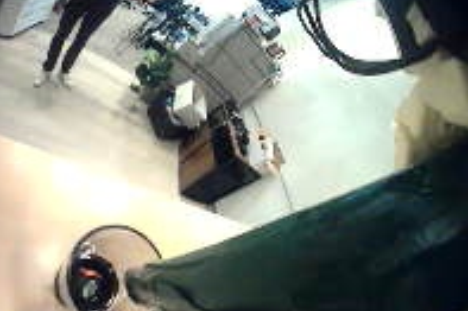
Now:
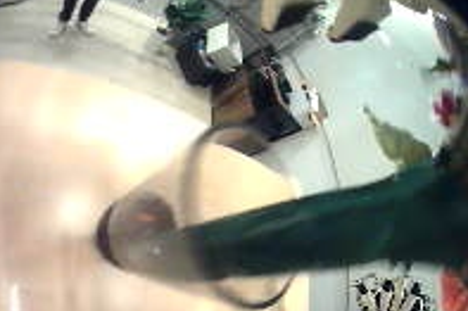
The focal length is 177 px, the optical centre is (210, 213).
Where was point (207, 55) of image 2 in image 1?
[174, 112]
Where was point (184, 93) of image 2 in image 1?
[153, 149]
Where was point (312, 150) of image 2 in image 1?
[270, 196]
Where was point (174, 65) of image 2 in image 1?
[146, 120]
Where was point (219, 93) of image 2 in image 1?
[185, 148]
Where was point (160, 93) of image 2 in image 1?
[131, 149]
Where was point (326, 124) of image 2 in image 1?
[284, 170]
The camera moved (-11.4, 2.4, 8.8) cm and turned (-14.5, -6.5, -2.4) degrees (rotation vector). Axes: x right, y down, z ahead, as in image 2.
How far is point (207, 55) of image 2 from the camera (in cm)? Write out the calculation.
Match in image 1: (174, 112)
Lens distortion: too large to triangulate
Estimated depth ≈ 124.9 cm
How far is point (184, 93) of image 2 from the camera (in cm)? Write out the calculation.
Match in image 1: (153, 149)
Lens distortion: too large to triangulate
Estimated depth ≈ 144.9 cm
